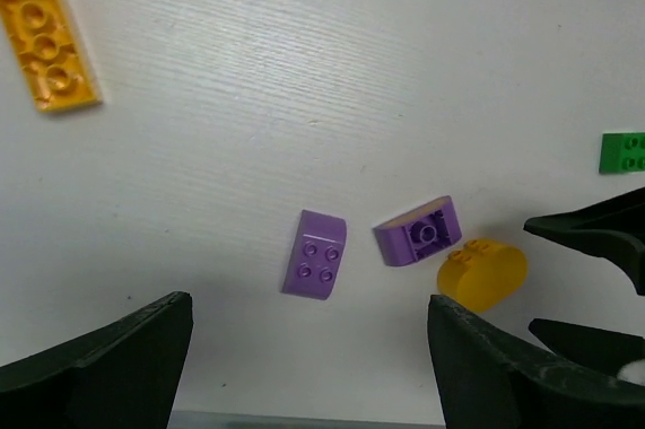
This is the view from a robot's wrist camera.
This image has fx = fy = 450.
Operator: If the image were cropped to keep only x >= width / 2, would the purple lego at (428, 229) be cut out? Return JSON.
Robot: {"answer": "no"}
Operator: If the arm adds an item to the left end of the row formed by the green brick at (624, 150) and the purple lego at (428, 229), which one does it go next to, the green brick at (624, 150) or the purple lego at (428, 229)? Return JSON.
Robot: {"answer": "the purple lego"}
Operator: If you index the photo as a matrix with rows counted from the top, does the green brick at (624, 150) sit in an earlier row than the purple lego at (428, 229)? Return JSON.
Robot: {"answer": "yes"}
